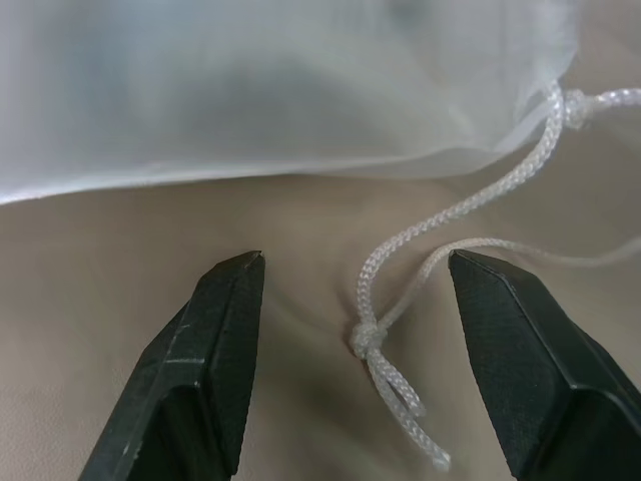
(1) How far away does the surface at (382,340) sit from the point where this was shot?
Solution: Looks like 107 millimeters.
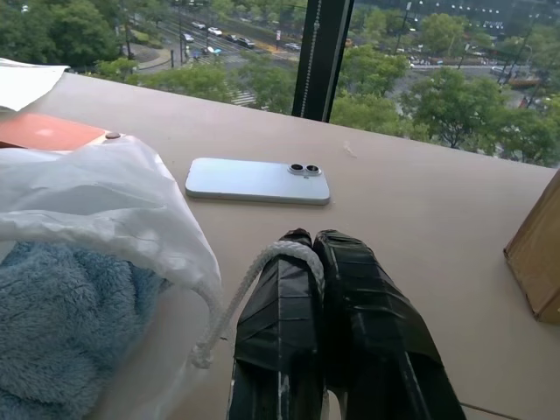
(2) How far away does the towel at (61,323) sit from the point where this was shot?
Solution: Looks like 139 millimeters.
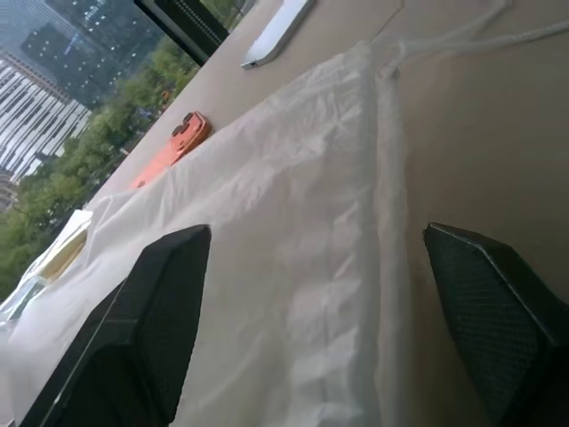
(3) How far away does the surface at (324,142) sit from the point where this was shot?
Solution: Looks like 141 millimeters.
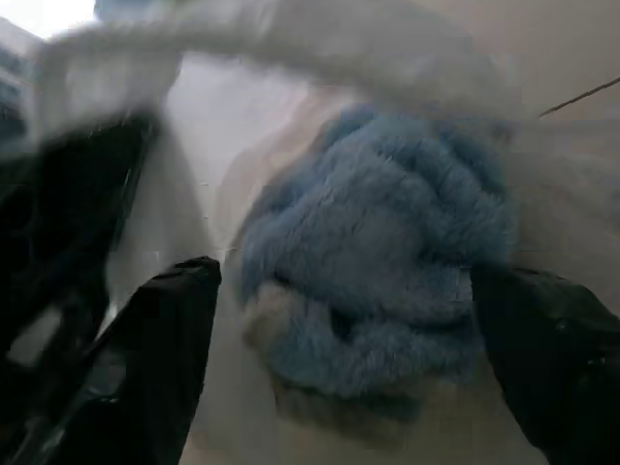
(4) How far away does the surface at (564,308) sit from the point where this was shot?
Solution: Looks like 69 millimeters.
